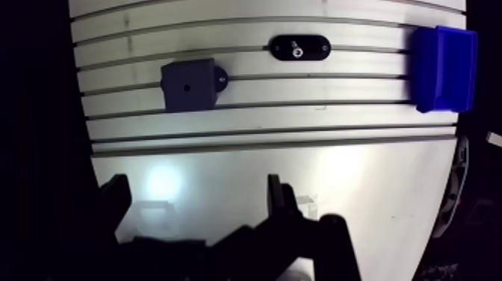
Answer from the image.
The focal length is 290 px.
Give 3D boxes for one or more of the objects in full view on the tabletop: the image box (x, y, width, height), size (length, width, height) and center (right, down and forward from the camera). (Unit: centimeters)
- black oval plate: [269, 34, 62, 27], [10.4, 4.4, 2.0], [8.3, -15.8, 46.1] cm

